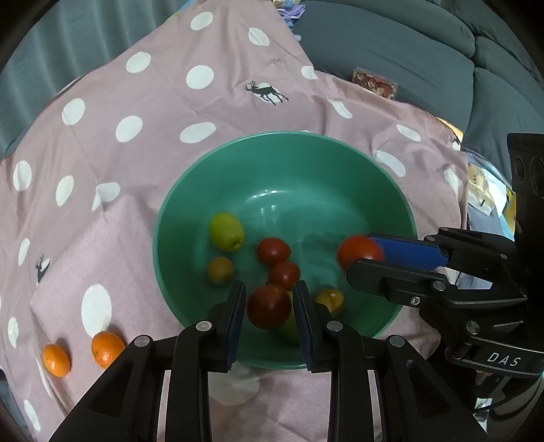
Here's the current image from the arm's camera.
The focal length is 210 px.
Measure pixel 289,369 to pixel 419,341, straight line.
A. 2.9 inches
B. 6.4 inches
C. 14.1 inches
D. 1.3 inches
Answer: B. 6.4 inches
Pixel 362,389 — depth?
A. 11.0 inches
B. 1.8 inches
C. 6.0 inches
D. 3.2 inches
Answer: B. 1.8 inches
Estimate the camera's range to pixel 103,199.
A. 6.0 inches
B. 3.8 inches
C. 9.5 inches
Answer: C. 9.5 inches
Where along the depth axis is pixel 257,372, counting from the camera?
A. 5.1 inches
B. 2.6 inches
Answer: A. 5.1 inches
